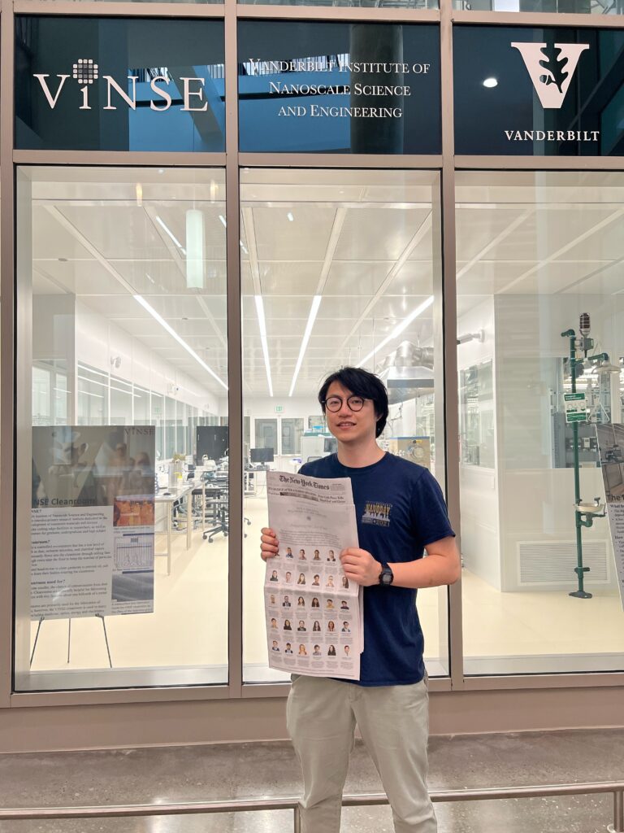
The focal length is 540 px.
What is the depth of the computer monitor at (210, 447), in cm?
274.8
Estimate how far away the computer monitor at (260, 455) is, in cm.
286.1
